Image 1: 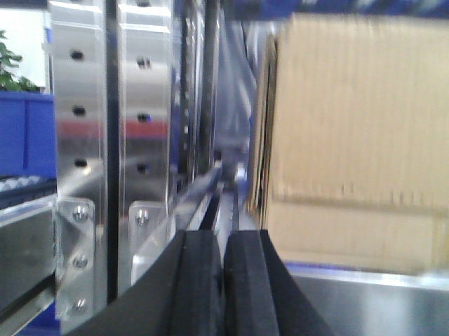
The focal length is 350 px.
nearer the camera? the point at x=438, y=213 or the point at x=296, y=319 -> the point at x=296, y=319
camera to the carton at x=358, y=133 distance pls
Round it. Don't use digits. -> twenty-seven centimetres
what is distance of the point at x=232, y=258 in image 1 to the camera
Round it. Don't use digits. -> nine centimetres
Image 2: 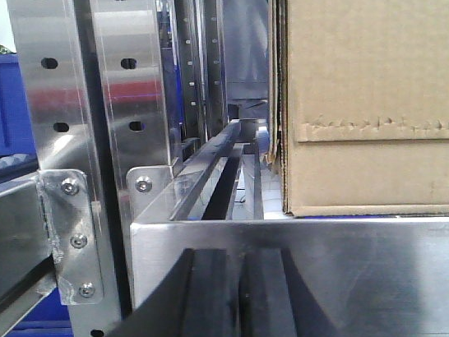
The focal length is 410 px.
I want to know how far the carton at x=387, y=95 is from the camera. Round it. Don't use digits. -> twenty-one centimetres
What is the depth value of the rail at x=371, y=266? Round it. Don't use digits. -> twenty-one centimetres
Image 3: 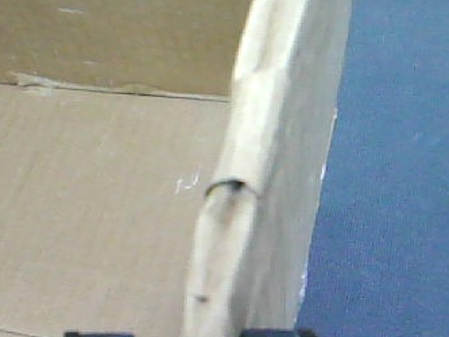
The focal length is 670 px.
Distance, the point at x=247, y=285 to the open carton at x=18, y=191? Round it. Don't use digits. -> twenty-six centimetres
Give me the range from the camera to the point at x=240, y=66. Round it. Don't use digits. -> eleven centimetres
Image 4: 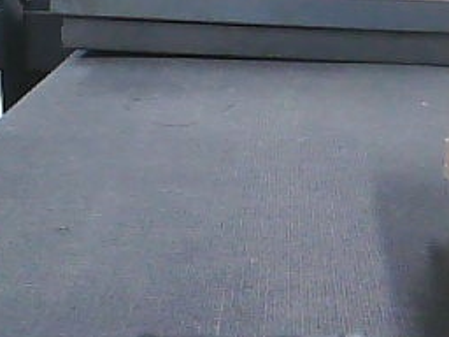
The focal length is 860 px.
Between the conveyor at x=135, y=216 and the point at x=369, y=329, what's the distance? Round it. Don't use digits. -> nineteen centimetres
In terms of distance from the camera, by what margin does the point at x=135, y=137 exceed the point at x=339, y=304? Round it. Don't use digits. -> twenty-six centimetres
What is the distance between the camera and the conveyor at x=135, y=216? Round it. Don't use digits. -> fifty-eight centimetres
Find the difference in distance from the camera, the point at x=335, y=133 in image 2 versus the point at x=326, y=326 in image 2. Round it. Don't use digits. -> fourteen centimetres
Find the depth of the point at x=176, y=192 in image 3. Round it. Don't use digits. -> thirty-four centimetres
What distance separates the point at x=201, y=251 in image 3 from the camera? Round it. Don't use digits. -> ten centimetres
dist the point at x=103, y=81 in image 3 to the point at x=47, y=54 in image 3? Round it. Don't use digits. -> three centimetres
